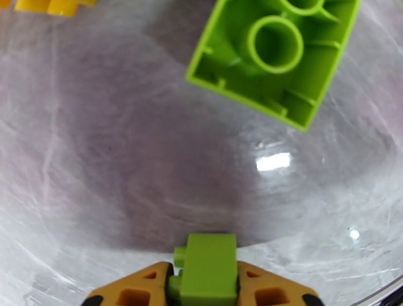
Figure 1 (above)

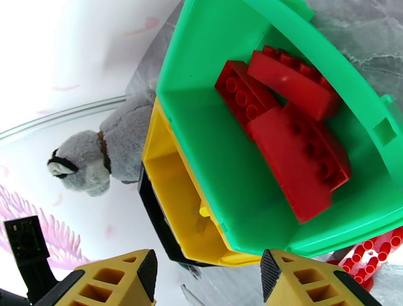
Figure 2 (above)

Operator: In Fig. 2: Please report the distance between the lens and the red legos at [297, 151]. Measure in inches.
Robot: Around 4.7 inches.
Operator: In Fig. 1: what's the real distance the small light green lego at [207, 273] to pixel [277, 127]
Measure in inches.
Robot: Around 2.2 inches.
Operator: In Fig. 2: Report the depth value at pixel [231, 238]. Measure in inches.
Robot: Around 5.0 inches.
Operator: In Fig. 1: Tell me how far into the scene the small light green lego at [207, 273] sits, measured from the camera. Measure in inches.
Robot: Around 2.9 inches.
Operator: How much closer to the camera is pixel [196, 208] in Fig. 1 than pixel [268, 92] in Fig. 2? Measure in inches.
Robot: 2.6 inches.
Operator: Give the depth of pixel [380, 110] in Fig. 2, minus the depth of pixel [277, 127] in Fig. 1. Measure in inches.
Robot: -1.3 inches.
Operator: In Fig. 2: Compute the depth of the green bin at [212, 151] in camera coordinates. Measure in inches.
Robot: Around 6.1 inches.
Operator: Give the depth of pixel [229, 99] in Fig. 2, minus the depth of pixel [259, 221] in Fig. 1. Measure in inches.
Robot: 3.3 inches.
